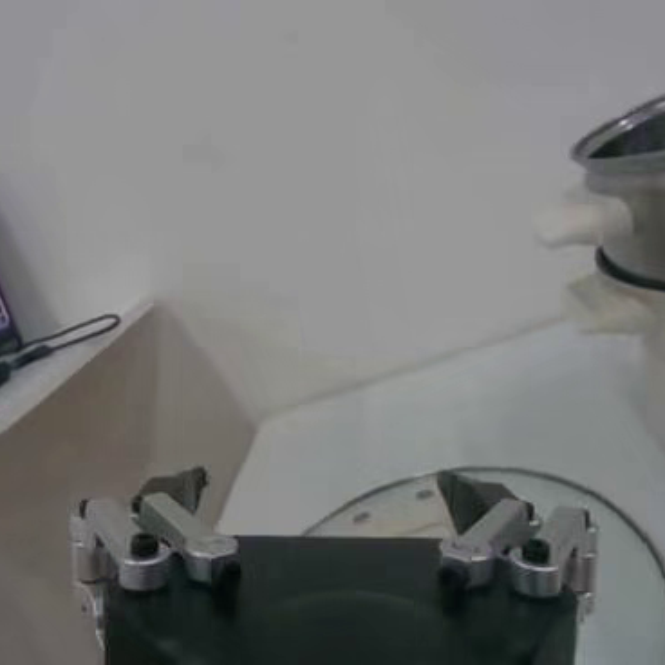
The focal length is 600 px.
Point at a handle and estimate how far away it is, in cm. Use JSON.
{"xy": [590, 221], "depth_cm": 33.1}
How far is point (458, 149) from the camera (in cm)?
63.6
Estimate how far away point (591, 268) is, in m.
0.654
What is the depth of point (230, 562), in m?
0.150
